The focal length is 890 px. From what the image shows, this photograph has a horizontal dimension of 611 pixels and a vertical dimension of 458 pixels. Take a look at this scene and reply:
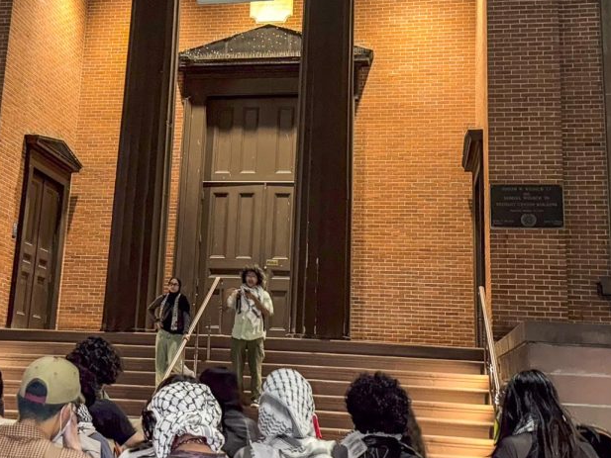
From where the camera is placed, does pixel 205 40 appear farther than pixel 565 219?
Yes

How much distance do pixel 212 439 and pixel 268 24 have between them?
46.0 ft

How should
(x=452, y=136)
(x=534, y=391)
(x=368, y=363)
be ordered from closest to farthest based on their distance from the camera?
(x=534, y=391) → (x=368, y=363) → (x=452, y=136)

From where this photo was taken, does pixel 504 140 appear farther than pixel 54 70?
No

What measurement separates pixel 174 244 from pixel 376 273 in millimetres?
3612

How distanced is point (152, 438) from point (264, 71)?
13.5 meters

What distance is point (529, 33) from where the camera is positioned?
12277mm

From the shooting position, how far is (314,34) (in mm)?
13114

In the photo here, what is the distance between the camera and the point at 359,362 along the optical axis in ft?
36.6

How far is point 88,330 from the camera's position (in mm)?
13233

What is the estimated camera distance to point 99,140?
16664 millimetres

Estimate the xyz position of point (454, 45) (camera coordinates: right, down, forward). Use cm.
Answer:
(264, -329, 1583)

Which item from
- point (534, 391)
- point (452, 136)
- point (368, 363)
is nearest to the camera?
point (534, 391)

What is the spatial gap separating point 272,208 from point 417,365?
216 inches

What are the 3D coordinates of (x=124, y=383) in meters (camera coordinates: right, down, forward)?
(-2.21, 1.87, 10.80)

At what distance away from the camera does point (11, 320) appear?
1379 cm

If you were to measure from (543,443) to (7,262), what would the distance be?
11610 mm

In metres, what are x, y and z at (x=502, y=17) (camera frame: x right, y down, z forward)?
(2.73, -2.95, 12.36)

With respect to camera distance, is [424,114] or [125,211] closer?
[125,211]

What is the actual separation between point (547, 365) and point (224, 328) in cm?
716

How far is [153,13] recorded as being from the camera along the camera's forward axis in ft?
44.9

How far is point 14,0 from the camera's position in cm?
1349

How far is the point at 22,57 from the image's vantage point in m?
13.9
